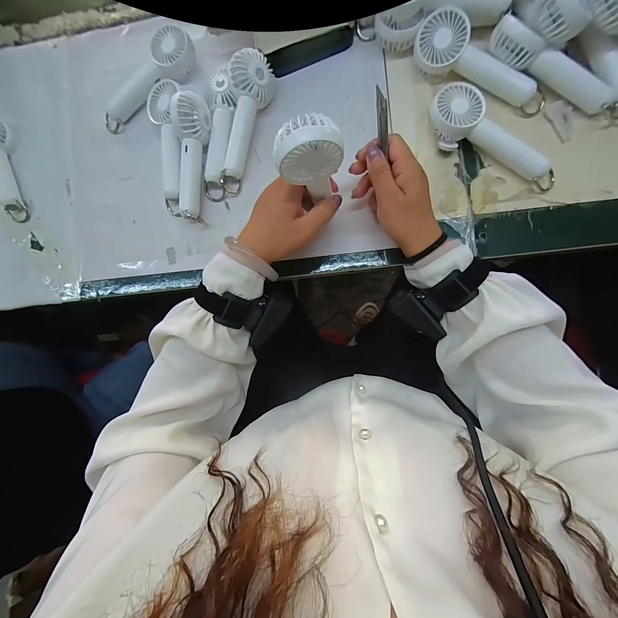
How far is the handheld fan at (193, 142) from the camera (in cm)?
34.2
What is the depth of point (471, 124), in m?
0.30
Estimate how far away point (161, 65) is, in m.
0.36
